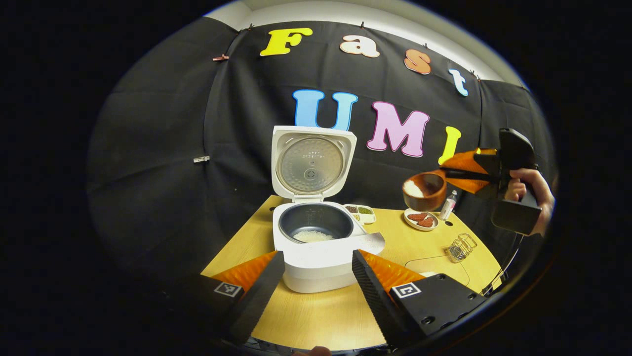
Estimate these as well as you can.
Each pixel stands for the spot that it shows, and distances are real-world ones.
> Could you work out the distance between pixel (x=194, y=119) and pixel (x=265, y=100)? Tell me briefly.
Somewhere around 41.1 cm.
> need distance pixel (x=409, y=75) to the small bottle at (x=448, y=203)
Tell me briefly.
83.3 cm
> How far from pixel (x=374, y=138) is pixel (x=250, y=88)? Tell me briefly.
73.5 cm
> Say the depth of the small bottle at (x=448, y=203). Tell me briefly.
61.5 cm, roughly.
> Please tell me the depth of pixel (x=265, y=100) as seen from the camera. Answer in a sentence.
It's about 70.2 cm away.
